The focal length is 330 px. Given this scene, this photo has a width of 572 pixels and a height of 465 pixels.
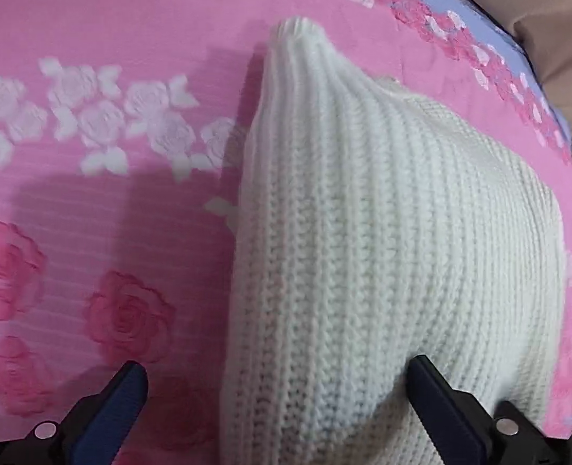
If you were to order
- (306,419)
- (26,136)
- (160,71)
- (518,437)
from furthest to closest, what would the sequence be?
(160,71) > (26,136) > (306,419) > (518,437)

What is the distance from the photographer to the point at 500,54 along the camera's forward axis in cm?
38.0

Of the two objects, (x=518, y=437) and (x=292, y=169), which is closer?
(x=518, y=437)

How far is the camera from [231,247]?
139 millimetres

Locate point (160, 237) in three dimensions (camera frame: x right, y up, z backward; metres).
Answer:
(-0.052, -0.001, -0.127)

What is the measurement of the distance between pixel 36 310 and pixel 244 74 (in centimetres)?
15.3

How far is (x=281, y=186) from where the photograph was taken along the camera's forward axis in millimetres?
104

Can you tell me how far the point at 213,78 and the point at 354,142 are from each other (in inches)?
3.65

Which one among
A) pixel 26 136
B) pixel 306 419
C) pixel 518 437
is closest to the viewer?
pixel 518 437

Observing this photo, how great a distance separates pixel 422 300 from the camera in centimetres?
10.1

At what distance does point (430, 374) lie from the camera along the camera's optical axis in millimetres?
87

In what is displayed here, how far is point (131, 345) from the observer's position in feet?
0.365

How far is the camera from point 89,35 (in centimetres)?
12.9

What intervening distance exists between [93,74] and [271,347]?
0.494 feet

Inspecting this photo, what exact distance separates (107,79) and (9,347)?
0.427 feet

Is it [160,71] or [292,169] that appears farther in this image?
[160,71]

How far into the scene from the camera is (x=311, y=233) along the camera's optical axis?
0.322 ft

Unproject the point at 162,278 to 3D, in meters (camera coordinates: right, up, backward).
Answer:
(-0.050, -0.018, -0.123)

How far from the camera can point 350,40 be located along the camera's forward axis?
0.695 ft

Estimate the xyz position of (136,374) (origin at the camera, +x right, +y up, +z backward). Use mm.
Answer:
(-52, -48, -96)

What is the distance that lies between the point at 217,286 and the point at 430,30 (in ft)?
1.159

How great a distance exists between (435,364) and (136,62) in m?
0.192
